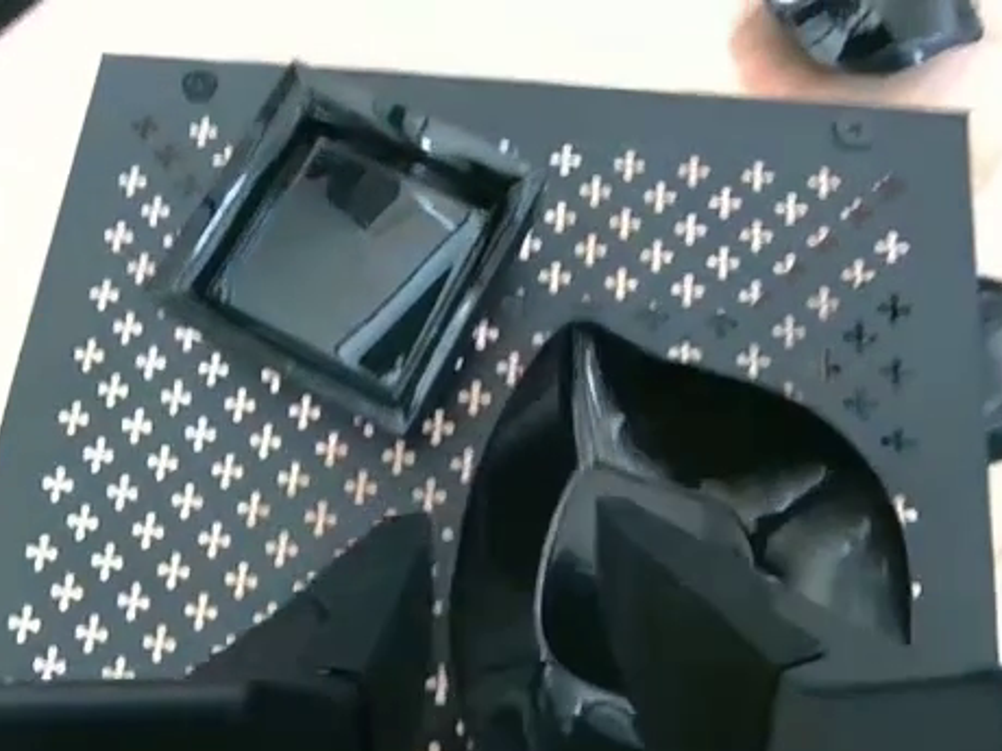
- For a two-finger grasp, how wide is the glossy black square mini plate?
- 63 mm
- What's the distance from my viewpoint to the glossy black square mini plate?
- 154 mm
